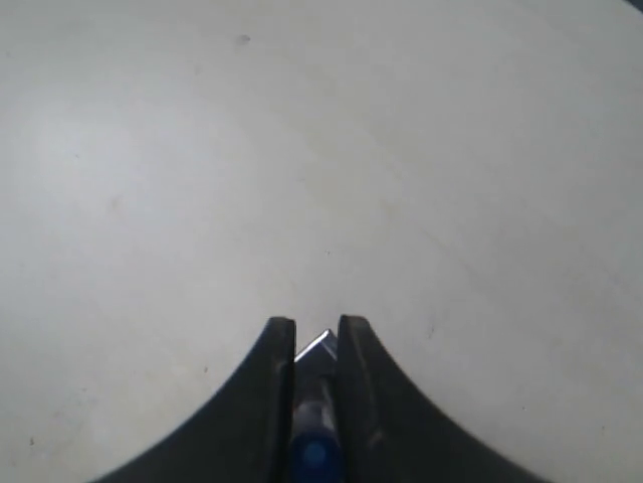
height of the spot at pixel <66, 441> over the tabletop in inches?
It's 0.0 in up.
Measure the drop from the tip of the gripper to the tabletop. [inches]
The drop is 4.5 in.
